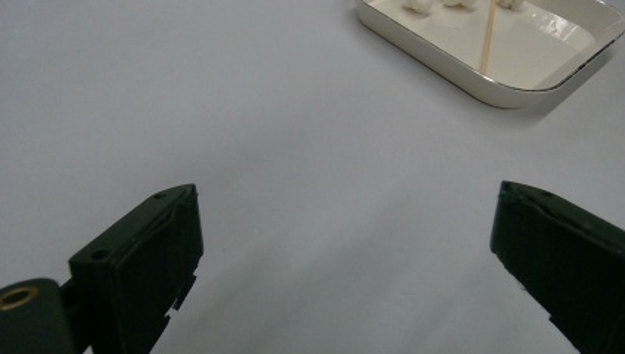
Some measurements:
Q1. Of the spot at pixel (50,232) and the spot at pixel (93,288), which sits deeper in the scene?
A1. The spot at pixel (50,232) lies farther out.

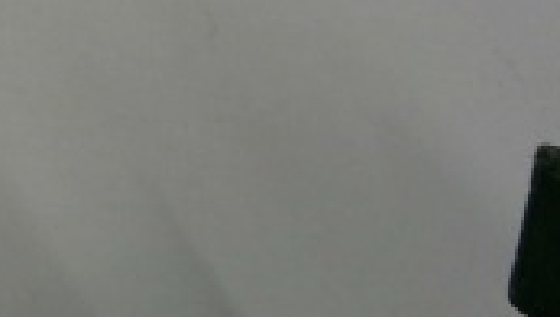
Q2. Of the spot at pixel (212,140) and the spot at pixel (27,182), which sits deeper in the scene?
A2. The spot at pixel (212,140) lies farther out.

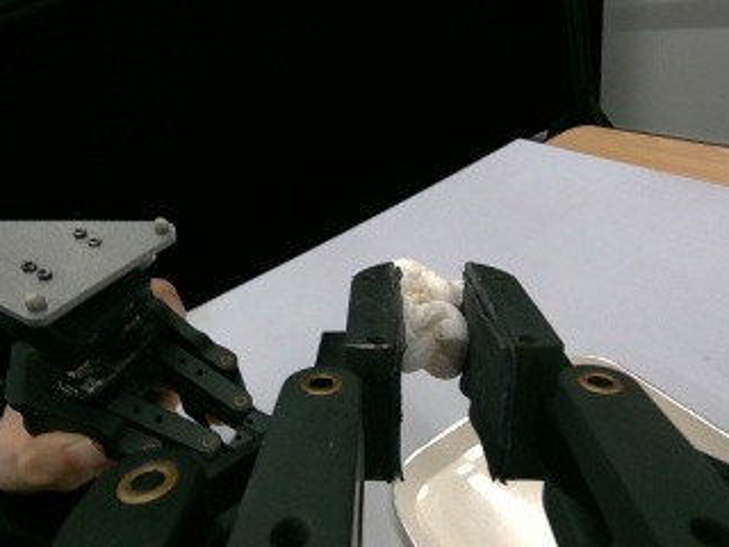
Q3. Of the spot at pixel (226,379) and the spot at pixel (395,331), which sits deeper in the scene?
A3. The spot at pixel (226,379) lies farther out.

